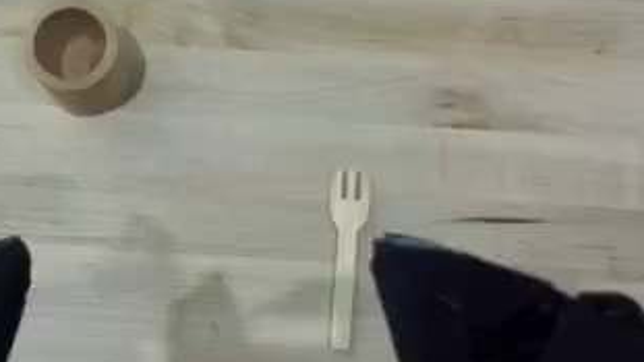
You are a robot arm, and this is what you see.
depth of the fork near [346, 257]
I need it in cm. Number only.
48.1
Could you estimate how far the container near [77, 58] is from the camera? I need it in cm. Number only.
45.8
Quick one: depth of the spot at pixel [322, 42]? I need it in cm. Number only.
50.7
The spot at pixel [313, 338] is how far from the camera? I need it in cm. Number only.
47.3
Quick check: how far is the spot at pixel [170, 230] from the fork near [346, 257]? I need it in cm. Number only.
11.2
